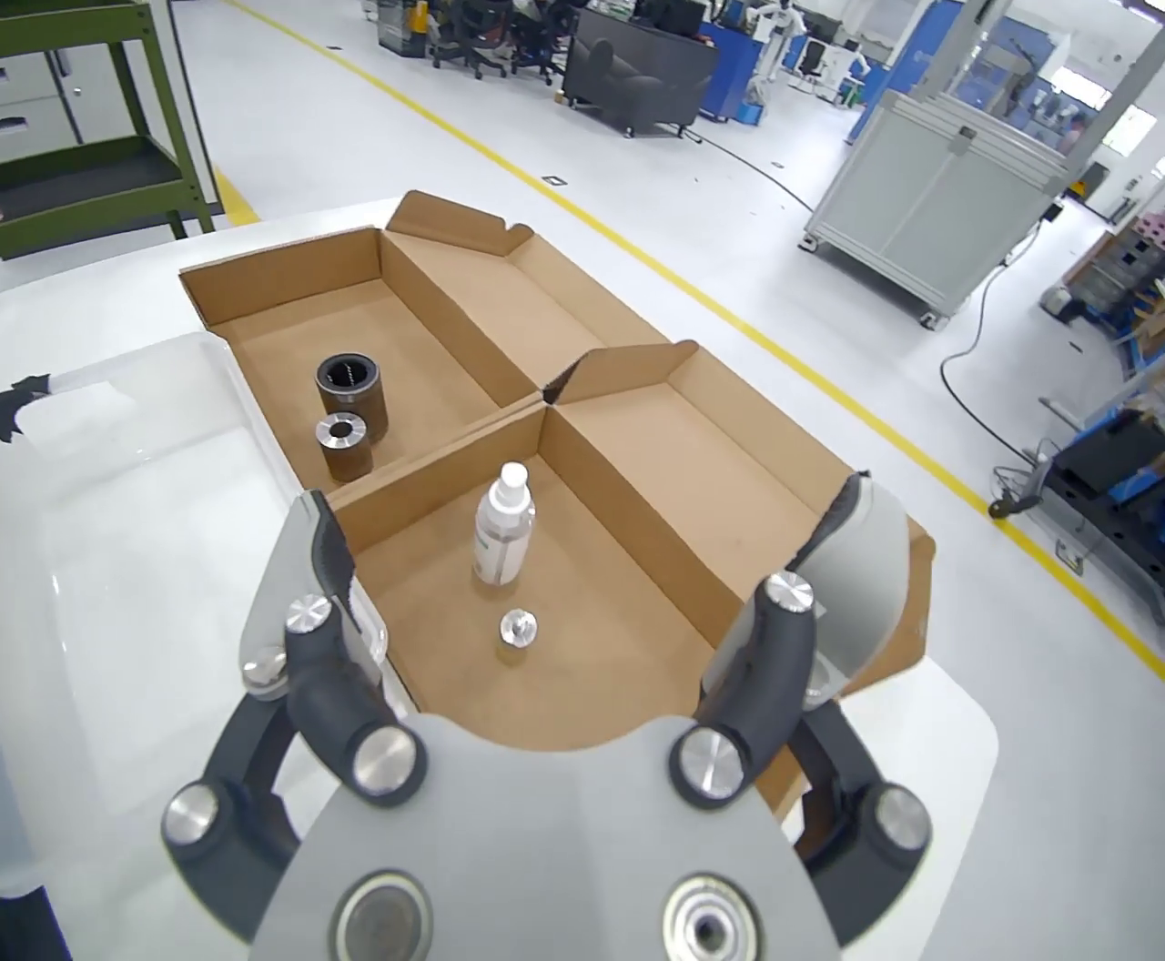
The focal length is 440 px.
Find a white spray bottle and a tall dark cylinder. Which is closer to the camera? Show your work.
White spray bottle: at (502, 528), depth ≈ 28.1 cm
Tall dark cylinder: at (350, 387), depth ≈ 35.6 cm
Compare the depths: 28.1 < 35.6
Closer to the camera: white spray bottle
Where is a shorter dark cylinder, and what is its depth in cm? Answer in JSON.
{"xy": [345, 445], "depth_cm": 34.8}
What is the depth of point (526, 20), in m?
2.878
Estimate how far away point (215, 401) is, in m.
0.365
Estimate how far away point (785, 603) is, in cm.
8.1
